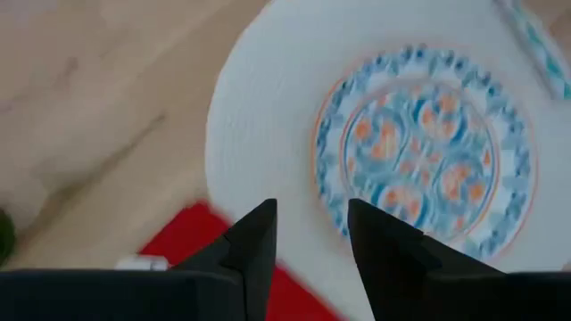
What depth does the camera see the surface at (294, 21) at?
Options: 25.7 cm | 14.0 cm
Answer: 25.7 cm
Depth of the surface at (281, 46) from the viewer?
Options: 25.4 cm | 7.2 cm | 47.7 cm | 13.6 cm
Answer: 25.4 cm
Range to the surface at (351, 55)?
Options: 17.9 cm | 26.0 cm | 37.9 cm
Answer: 26.0 cm
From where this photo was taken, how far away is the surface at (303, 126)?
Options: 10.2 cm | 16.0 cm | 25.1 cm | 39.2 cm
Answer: 25.1 cm
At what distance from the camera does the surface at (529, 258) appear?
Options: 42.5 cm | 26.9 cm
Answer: 26.9 cm
